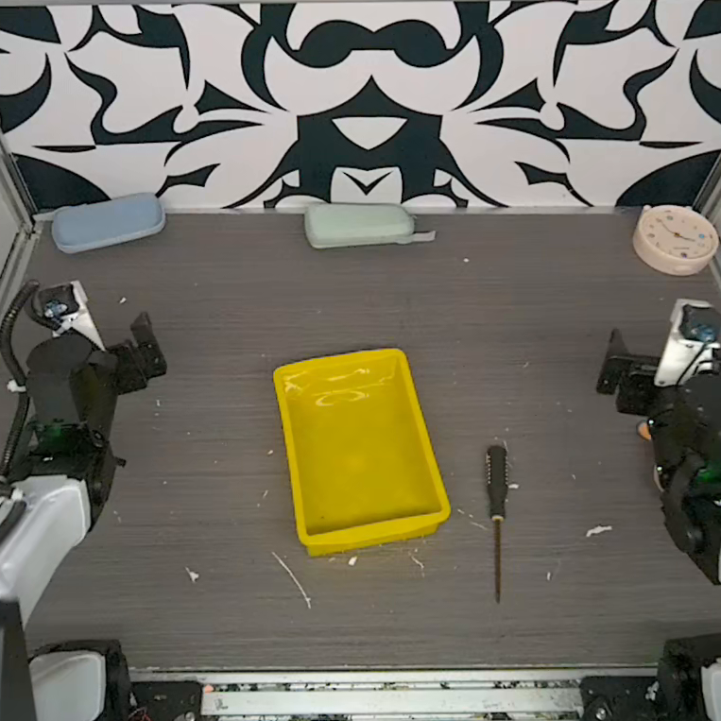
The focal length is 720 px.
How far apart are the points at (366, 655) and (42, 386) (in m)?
0.466
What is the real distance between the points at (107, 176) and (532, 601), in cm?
92.0
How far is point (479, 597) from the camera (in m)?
0.839
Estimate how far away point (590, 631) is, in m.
0.818
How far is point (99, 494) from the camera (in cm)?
64.8
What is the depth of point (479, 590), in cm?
84.1
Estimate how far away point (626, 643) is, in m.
0.813
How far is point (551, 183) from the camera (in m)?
1.246
